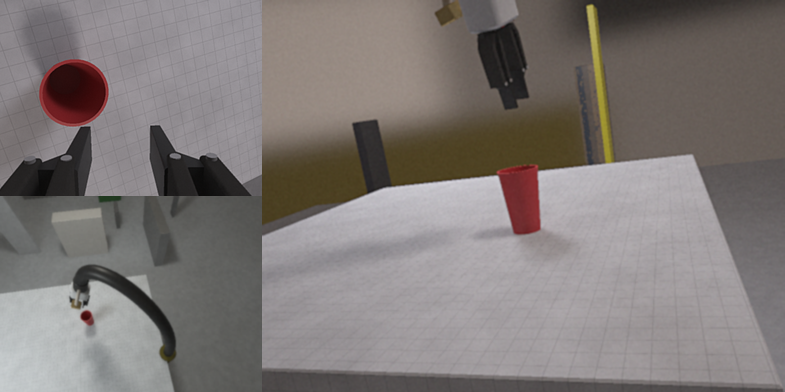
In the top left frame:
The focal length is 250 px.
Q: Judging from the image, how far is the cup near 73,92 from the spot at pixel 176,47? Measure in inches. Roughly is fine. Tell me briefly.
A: Straight-line distance, the cup near 73,92 to the spot at pixel 176,47: 7 inches.
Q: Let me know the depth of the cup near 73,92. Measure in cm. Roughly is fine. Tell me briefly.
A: From the lens, the cup near 73,92 is about 33 centimetres away.
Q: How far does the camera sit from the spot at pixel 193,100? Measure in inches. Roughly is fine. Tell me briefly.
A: From where the picture was taken, the spot at pixel 193,100 is about 16 inches away.
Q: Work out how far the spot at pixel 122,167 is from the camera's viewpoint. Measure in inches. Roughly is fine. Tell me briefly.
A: The spot at pixel 122,167 is at a depth of 15 inches.
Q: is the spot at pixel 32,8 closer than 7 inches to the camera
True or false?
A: False
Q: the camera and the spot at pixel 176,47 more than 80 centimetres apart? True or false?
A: False
